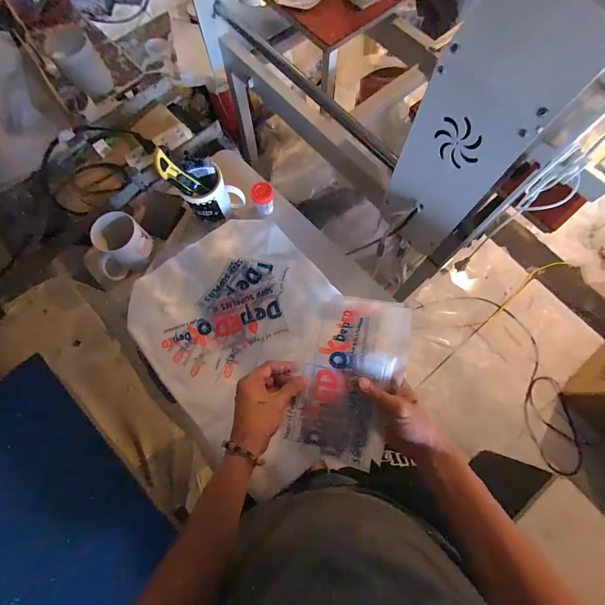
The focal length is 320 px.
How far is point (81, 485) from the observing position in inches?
25.21

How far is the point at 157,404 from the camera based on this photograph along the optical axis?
0.57m

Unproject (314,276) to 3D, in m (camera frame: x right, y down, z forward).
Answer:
(0.021, -0.049, 0.585)

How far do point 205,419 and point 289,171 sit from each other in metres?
0.92

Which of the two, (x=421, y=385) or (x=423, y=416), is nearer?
(x=423, y=416)

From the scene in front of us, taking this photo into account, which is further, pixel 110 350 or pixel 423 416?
pixel 110 350

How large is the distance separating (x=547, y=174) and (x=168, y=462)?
734 millimetres

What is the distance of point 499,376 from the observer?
1256mm

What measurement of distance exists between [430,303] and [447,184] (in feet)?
3.11

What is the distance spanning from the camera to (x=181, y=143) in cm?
71.4

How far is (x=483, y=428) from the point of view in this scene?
116.6 centimetres

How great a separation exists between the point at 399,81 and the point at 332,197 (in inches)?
15.66

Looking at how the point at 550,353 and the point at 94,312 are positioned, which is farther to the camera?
the point at 550,353

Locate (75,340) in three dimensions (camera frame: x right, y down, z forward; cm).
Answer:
(-42.3, 7.0, 59.0)

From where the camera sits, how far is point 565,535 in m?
0.79

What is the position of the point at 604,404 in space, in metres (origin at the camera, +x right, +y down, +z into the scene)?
(1.048, 0.355, 1.097)

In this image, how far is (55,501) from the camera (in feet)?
2.00

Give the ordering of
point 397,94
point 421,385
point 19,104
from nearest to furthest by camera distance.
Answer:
point 19,104
point 397,94
point 421,385

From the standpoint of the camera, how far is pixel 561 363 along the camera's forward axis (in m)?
1.27

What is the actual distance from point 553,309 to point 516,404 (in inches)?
16.99

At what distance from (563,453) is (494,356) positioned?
0.42 meters

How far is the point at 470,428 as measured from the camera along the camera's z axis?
116.2 cm

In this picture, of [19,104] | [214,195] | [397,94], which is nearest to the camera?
[214,195]
